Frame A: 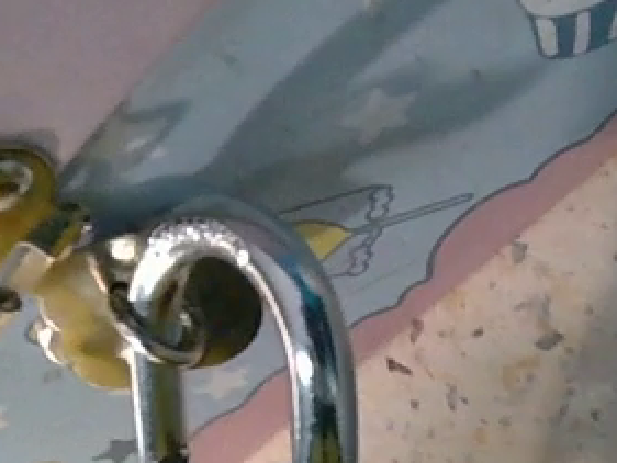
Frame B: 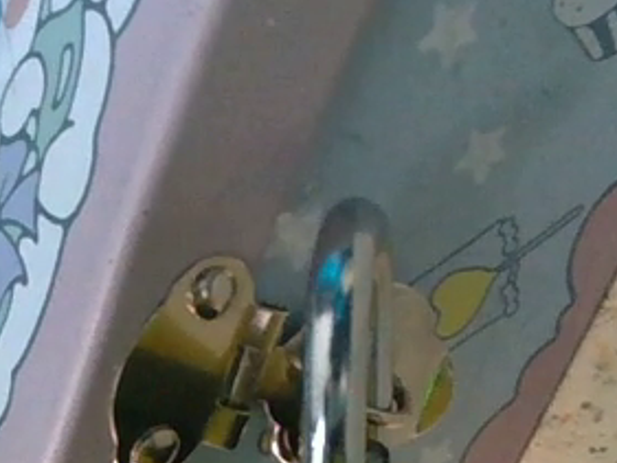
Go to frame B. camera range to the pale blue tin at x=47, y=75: 86 millimetres
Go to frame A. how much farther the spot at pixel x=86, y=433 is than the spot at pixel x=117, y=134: 32 millimetres
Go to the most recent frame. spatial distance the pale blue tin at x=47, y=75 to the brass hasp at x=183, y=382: 34 millimetres
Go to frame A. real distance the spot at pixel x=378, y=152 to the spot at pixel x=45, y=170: 35 millimetres
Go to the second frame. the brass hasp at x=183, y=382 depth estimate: 76 millimetres
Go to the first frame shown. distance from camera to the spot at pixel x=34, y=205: 69 millimetres
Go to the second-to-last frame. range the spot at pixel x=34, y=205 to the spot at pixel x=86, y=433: 44 millimetres
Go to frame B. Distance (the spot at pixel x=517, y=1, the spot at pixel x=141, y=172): 38 millimetres
